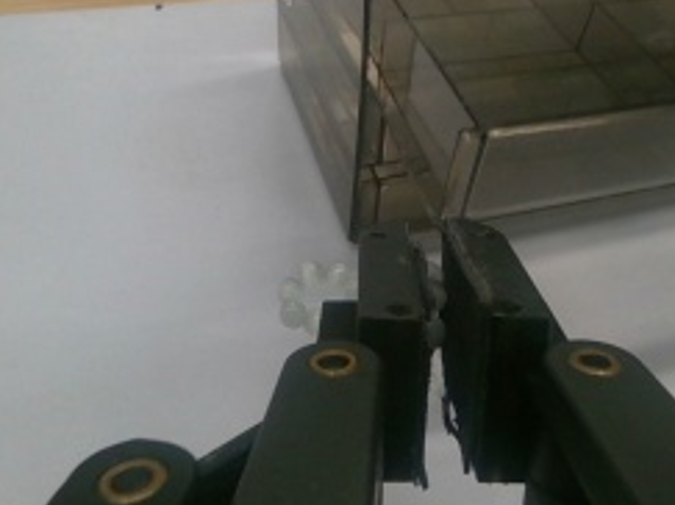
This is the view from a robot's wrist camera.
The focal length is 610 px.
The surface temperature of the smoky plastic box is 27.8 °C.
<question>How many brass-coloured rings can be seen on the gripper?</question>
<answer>There are three brass-coloured rings.</answer>
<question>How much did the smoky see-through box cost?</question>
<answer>Can't tell from the photo.</answer>
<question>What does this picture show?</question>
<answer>Black gripper jaws reach over a small whitish translucent object on a white surface, with a smoky see-through plastic box behind them.</answer>
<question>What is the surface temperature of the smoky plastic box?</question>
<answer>The surface temperature of the smoky plastic box is 27.8 °C.</answer>
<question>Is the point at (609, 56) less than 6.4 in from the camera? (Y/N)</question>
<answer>N</answer>
